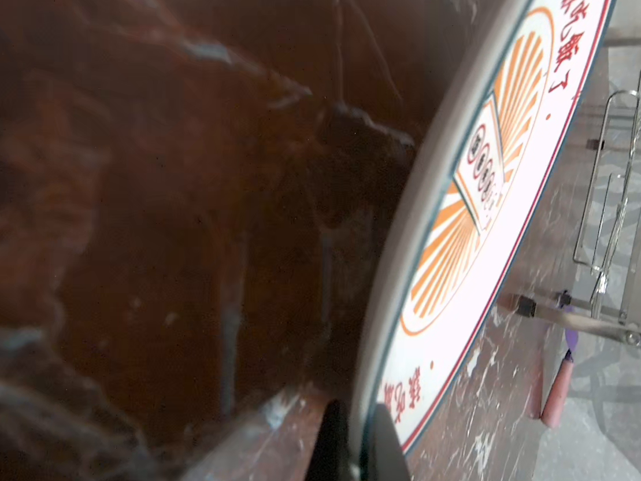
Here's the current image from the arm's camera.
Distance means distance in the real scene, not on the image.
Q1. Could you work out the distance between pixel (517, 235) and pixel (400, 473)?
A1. Around 14.1 cm.

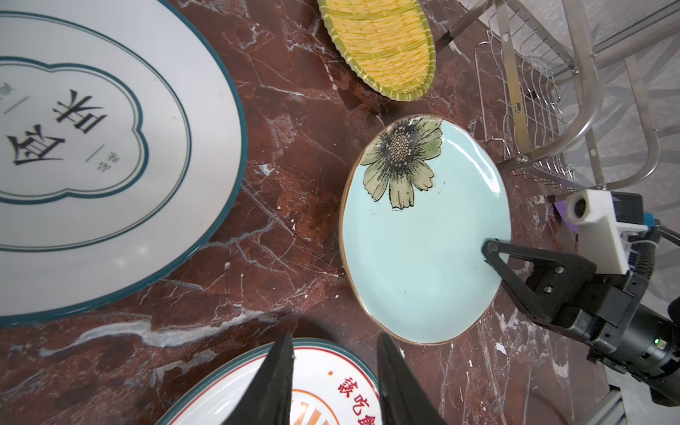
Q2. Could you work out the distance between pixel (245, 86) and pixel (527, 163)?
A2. Around 31.2 cm.

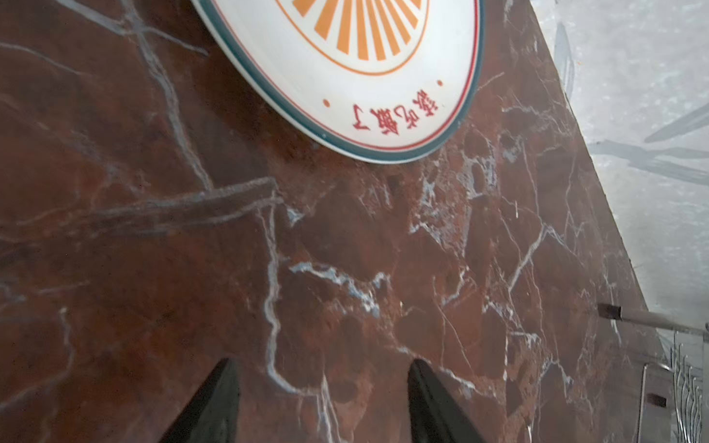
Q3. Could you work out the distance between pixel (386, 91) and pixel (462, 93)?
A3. Around 5.0 cm.

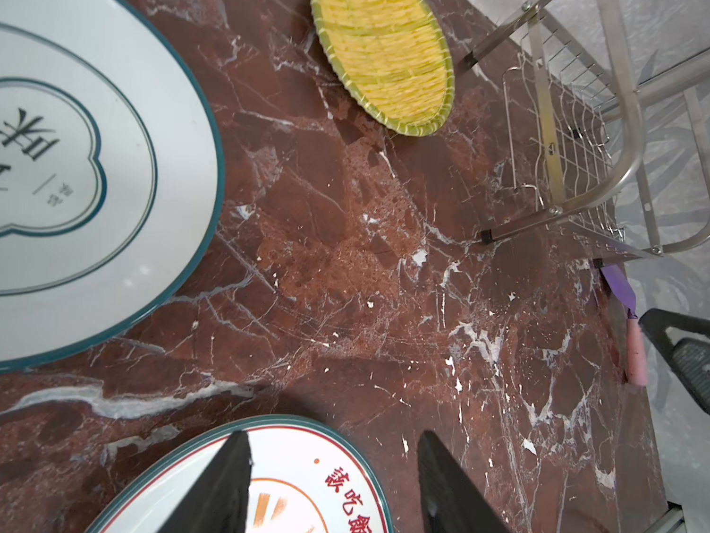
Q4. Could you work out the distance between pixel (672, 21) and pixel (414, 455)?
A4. Around 77.3 cm.

